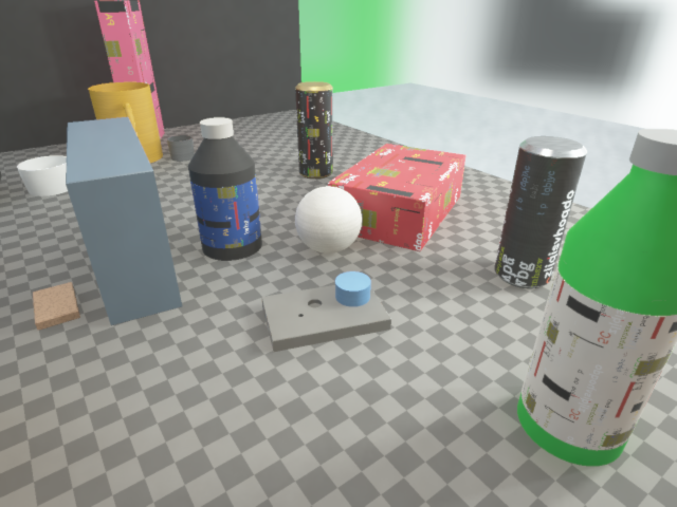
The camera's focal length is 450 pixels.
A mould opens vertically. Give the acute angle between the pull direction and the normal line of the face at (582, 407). 90 degrees
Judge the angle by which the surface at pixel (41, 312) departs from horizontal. 0 degrees
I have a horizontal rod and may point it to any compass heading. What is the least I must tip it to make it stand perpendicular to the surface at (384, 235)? 0 degrees
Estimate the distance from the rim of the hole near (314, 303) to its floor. 0.4 cm
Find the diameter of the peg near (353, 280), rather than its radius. 3.1 cm
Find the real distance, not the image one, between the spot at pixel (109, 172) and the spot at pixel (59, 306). 13.9 cm
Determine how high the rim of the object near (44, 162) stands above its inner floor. 3.3 cm
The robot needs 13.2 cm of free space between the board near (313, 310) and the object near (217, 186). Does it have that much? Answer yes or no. No
